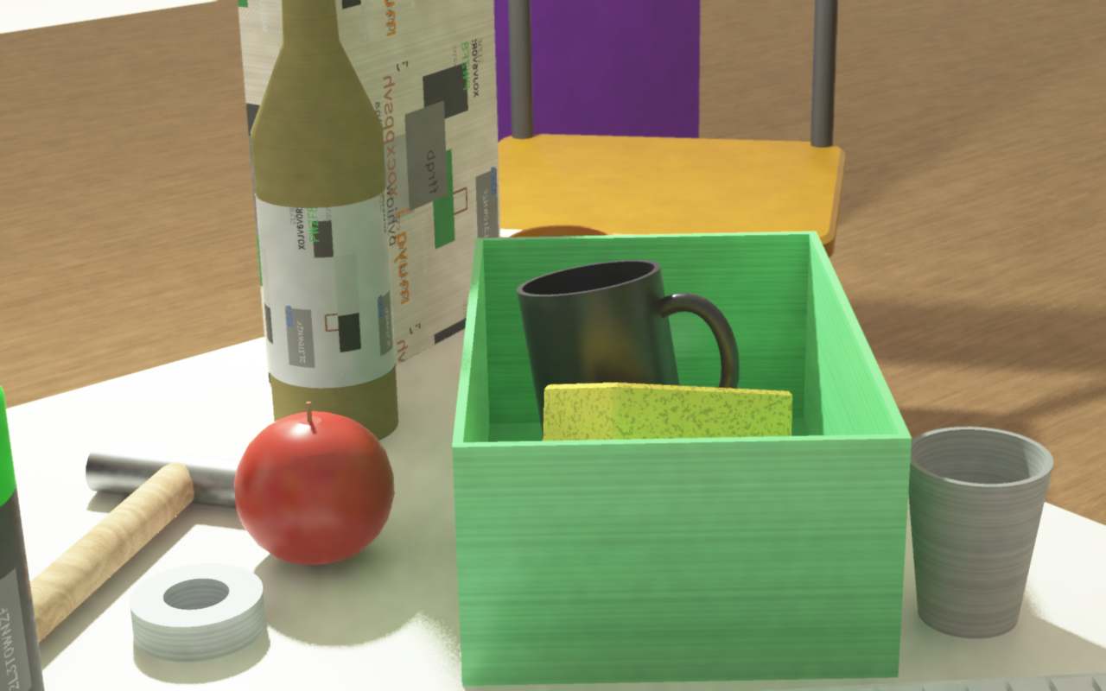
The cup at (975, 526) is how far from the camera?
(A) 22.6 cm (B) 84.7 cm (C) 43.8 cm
B
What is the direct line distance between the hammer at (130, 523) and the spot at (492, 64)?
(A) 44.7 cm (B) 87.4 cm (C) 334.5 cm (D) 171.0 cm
A
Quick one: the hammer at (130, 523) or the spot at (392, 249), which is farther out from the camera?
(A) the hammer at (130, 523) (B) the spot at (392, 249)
B
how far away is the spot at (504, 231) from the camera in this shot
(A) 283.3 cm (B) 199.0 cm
B
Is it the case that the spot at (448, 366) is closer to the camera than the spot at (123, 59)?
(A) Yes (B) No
A
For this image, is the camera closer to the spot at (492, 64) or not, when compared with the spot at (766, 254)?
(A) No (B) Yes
A
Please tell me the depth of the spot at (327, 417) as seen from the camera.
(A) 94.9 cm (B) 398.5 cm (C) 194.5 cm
A
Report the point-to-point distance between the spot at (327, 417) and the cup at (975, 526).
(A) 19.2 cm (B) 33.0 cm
B
